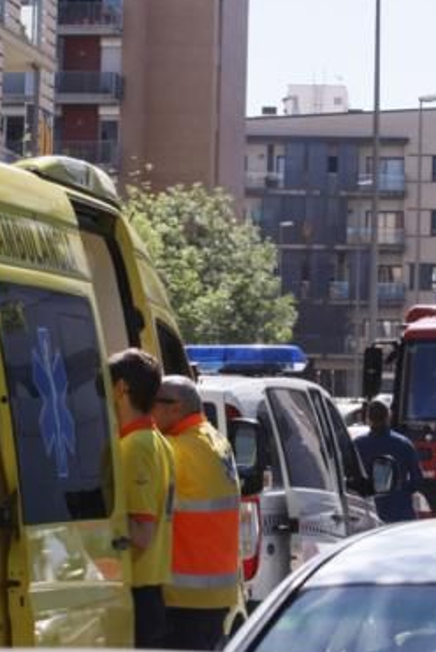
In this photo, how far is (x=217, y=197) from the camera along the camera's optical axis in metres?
60.8

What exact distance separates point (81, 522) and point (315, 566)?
1.92 metres

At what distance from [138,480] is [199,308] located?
47.3 m

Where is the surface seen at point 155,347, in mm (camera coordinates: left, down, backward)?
(304, 103, -10494)

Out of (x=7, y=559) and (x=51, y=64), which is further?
(x=51, y=64)

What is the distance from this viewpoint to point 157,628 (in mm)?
8327

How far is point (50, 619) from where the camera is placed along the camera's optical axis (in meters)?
6.96

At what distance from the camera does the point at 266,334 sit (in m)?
60.3

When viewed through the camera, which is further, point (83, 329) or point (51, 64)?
point (51, 64)

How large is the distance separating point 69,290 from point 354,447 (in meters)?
7.30

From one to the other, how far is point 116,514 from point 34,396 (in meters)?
1.07

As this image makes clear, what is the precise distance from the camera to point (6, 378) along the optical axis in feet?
21.4

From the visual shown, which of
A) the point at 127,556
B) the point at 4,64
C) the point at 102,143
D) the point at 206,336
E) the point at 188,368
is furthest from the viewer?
the point at 102,143

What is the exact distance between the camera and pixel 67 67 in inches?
2987

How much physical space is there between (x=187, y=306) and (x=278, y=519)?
42.9 metres

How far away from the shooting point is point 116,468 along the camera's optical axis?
784 cm

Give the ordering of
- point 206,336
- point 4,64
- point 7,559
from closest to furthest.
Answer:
point 7,559, point 4,64, point 206,336

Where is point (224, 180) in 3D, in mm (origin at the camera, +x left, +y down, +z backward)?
(-220, -5170, -76502)

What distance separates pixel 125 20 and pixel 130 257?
65222mm

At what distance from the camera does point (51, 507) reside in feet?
23.1

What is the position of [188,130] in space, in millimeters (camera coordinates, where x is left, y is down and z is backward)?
(995, -6704, -74265)

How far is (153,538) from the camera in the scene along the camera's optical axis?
27.0 ft

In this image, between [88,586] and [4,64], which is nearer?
[88,586]
